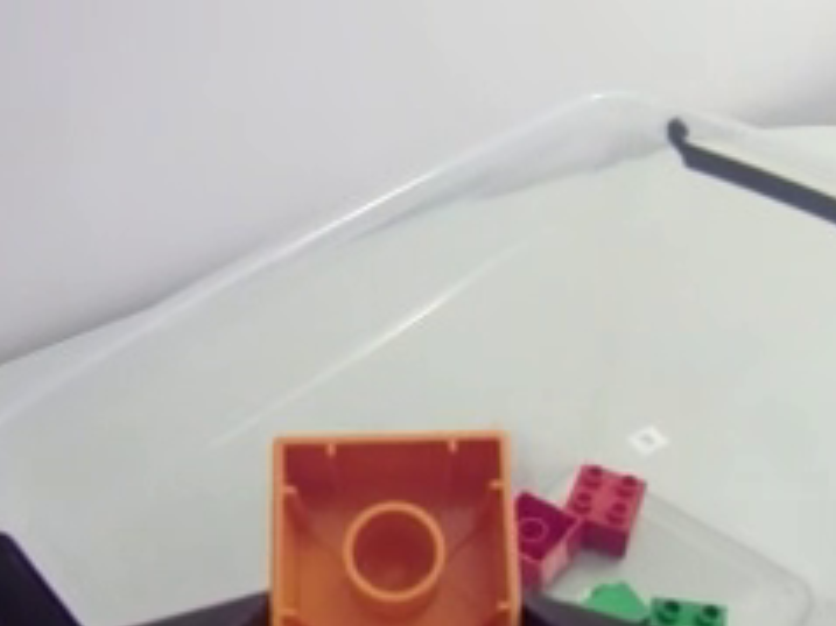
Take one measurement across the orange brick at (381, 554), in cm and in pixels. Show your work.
Actual size ~ 3.1 cm
Opposite edges: (272, 557), (516, 551)
Size in pixels = sqrt((516 - 272)**2 + (557 - 551)**2) = 244 px
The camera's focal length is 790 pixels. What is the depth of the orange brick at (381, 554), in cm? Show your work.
Depth = focal length * actual size / size in pixels = 790 * 3.1 / 244 = 10.0 cm
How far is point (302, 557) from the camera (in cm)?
10.0
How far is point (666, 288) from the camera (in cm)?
32.2
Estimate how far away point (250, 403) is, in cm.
21.3
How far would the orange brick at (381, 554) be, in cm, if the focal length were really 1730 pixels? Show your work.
Depth = focal length * actual size / size in pixels = 1730 * 3.1 / 244 = 22.0 cm
